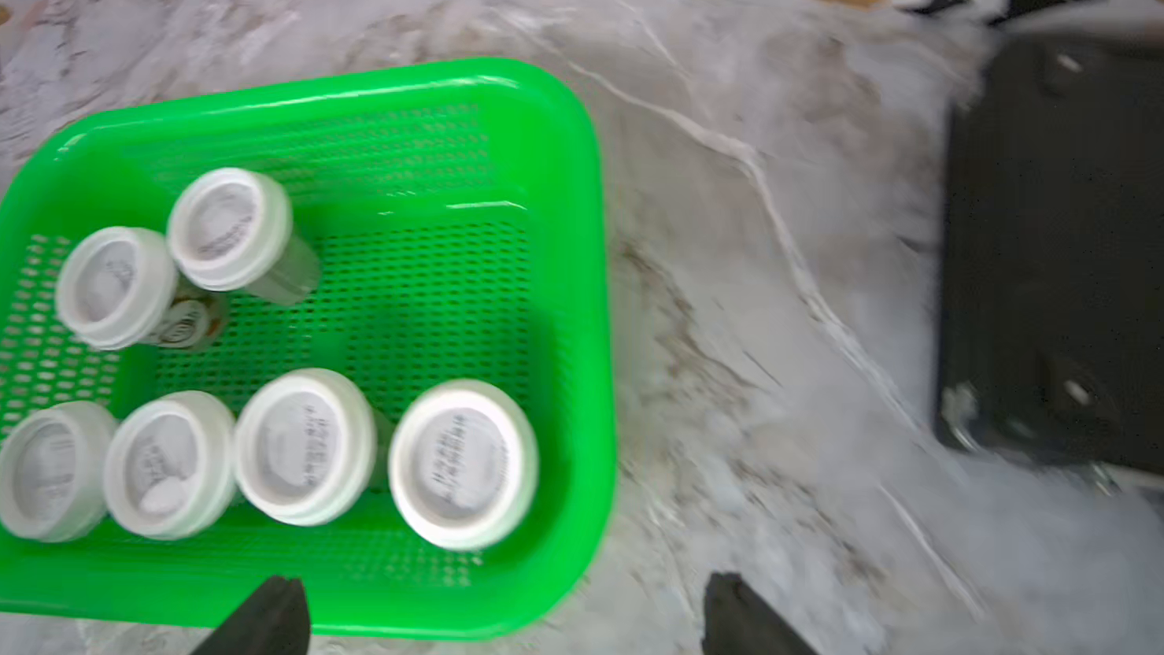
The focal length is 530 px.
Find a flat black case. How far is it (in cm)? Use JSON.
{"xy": [1107, 254], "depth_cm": 23.7}
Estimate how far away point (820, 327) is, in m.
0.311
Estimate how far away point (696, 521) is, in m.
0.294
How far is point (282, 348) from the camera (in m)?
0.369
